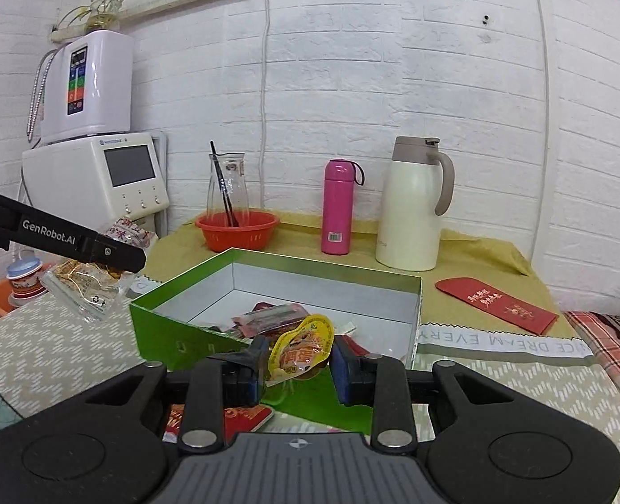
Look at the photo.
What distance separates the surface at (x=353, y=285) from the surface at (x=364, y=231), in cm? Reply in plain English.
Measured in 3D, the distance from the surface at (x=353, y=285) to the surface at (x=364, y=231) is 32.8 cm.

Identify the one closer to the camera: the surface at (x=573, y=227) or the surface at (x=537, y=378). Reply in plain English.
In this photo, of the surface at (x=573, y=227) and the surface at (x=537, y=378), the one closer to the camera is the surface at (x=537, y=378).

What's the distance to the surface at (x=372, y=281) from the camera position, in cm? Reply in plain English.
From where the picture was taken, the surface at (x=372, y=281) is about 42.6 cm away.

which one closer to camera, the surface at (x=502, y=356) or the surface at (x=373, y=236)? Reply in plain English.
Comparing the surface at (x=502, y=356) with the surface at (x=373, y=236), the nearer to the camera is the surface at (x=502, y=356).

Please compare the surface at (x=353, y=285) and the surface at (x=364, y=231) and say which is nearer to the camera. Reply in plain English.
Of the surface at (x=353, y=285) and the surface at (x=364, y=231), the one in front from the camera's view is the surface at (x=353, y=285).

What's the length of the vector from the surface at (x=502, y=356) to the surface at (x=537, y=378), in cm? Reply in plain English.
Measured point to point, the surface at (x=502, y=356) and the surface at (x=537, y=378) are 5.6 cm apart.

